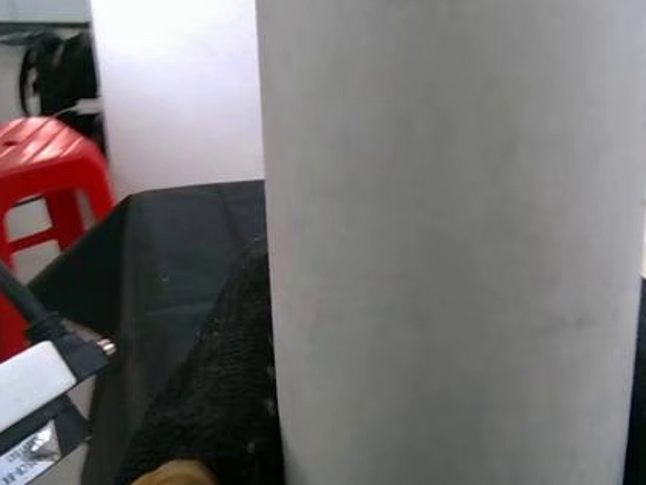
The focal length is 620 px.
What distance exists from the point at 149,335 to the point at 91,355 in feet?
0.598

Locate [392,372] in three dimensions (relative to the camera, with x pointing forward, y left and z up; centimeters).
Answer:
(5.2, -0.6, -1.1)

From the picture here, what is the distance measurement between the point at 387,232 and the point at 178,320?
30.5 cm

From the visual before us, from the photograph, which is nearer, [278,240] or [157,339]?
[278,240]

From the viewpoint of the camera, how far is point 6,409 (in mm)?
138

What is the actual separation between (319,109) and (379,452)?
0.030 meters

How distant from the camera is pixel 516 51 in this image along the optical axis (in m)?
0.051

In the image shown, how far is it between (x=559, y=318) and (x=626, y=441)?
0.71 inches

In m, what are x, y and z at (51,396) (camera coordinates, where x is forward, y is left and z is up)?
(0.144, 0.060, -0.034)

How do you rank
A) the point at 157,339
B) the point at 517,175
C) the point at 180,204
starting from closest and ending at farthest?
the point at 517,175
the point at 157,339
the point at 180,204

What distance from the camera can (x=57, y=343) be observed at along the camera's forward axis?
0.490 feet

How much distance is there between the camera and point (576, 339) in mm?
52

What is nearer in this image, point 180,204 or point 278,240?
point 278,240

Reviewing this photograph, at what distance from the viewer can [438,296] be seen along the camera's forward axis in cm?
5.1

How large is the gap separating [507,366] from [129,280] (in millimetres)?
347

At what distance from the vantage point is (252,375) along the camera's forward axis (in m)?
0.063

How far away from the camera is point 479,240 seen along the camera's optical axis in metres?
0.050

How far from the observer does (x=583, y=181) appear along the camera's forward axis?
5.2 centimetres

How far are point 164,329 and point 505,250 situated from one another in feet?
1.000

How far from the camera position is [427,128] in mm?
51

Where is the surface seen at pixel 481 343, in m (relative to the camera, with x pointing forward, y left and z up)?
(0.050, -0.013, -0.008)

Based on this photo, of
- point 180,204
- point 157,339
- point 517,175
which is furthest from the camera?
point 180,204

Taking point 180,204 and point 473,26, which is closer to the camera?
point 473,26
